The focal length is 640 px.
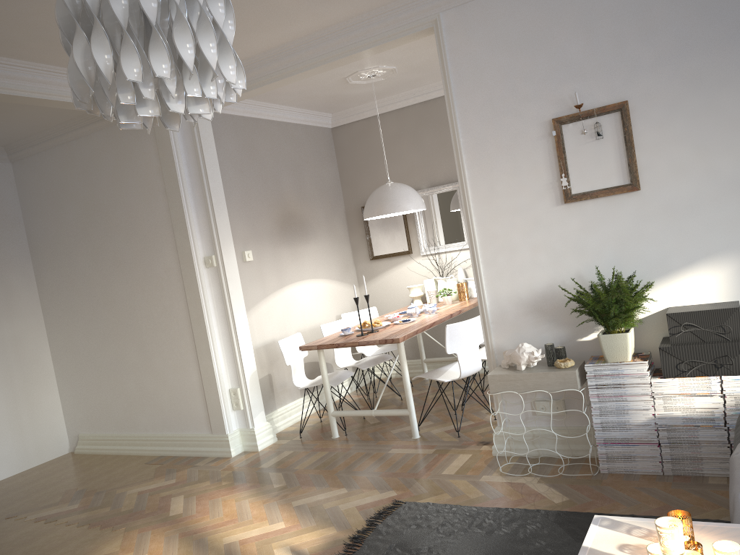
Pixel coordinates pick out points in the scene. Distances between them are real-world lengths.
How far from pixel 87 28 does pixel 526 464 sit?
3186 millimetres

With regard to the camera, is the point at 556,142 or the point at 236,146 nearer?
the point at 556,142

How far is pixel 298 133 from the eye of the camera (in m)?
6.16

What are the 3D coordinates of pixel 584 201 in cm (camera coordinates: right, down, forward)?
(117, -47, 350)

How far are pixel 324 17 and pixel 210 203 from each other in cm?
167

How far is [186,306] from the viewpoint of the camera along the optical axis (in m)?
4.91

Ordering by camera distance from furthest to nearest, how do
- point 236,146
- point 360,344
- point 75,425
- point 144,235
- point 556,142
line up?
point 75,425 → point 236,146 → point 144,235 → point 360,344 → point 556,142

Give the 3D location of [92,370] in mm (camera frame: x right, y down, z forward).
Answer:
(-2410, 719, 5572)

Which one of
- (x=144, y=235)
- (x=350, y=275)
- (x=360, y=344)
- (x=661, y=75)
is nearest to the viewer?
(x=661, y=75)

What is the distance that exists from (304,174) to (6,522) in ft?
12.2

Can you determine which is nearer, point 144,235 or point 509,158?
point 509,158

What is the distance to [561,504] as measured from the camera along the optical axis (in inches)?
123

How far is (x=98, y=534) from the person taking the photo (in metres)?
3.77

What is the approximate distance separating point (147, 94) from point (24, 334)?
17.0 ft

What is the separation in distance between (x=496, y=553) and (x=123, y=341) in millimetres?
3715

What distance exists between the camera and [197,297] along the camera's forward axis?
483 cm

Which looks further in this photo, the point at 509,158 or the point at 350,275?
the point at 350,275

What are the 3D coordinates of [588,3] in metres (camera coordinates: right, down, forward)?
(1.14, -1.49, 3.35)

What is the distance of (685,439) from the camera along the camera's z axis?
3.18 meters

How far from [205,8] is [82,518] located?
147 inches

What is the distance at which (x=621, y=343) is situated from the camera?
3.27 m

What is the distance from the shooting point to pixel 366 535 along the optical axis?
315 cm

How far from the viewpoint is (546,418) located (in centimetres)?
370
